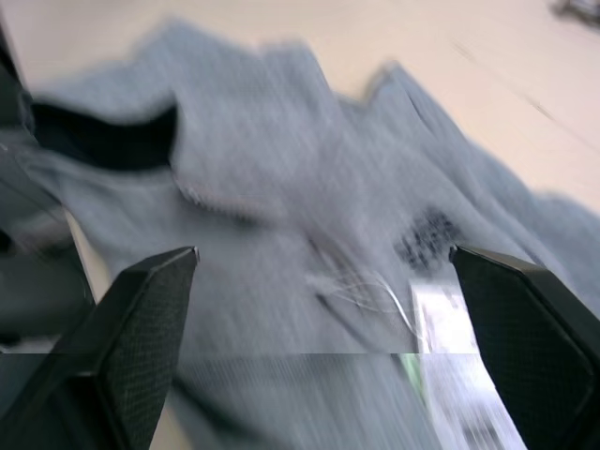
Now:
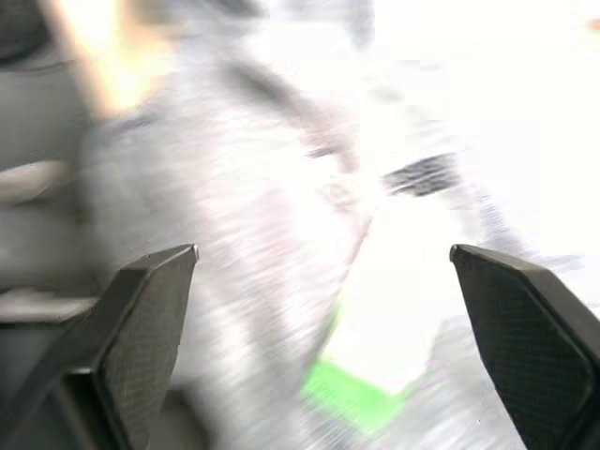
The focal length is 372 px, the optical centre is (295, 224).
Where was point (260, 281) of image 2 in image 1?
hidden
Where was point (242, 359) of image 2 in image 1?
hidden
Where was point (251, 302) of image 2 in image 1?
hidden
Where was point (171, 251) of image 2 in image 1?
on the gripper
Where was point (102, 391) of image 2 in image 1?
on the gripper
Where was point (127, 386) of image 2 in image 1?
on the gripper
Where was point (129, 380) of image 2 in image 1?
on the gripper
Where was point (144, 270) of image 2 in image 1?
on the gripper
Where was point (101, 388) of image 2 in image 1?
on the gripper
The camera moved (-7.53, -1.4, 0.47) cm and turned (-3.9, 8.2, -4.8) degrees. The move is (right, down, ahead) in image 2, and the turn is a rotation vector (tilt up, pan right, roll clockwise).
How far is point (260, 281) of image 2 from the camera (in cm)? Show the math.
Same point in image 1: hidden, so can't triangulate
Estimated depth ≈ 19.9 cm
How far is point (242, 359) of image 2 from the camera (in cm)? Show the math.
Same point in image 1: hidden, so can't triangulate
Estimated depth ≈ 18.8 cm
